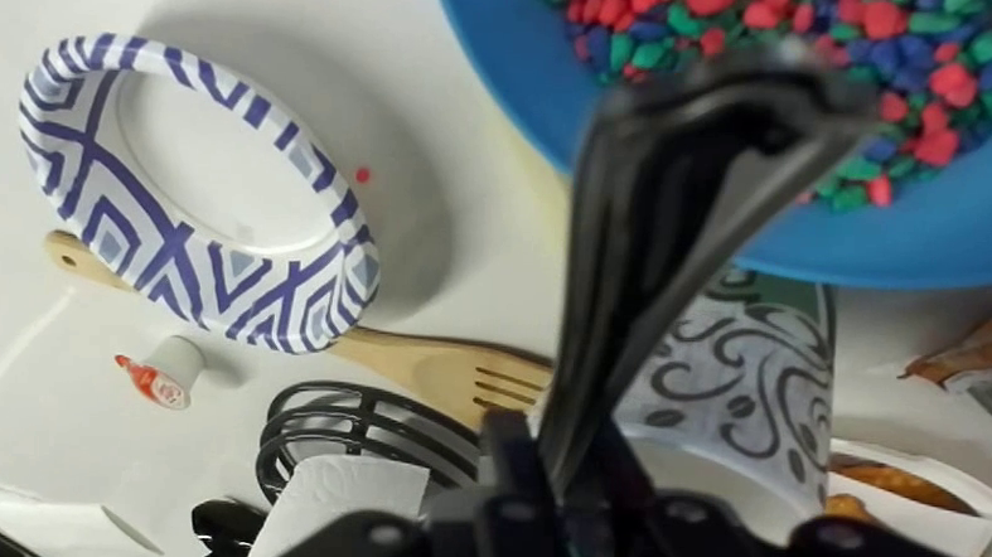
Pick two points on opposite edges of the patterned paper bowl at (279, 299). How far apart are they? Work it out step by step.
Real span ≈ 14.4 cm
Edge pixels: (37, 68), (362, 311)
Span in pixels = √((362 − 37)² + (311 − 68)²) = 406 px
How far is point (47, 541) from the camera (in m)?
0.967
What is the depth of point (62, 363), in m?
0.603
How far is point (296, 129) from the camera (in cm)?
30.0
